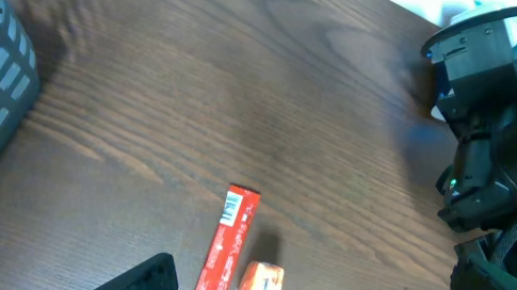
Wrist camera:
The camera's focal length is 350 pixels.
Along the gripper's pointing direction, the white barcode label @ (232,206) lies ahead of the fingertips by 22 cm.
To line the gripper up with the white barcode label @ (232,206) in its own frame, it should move 8 cm left and 13 cm down.
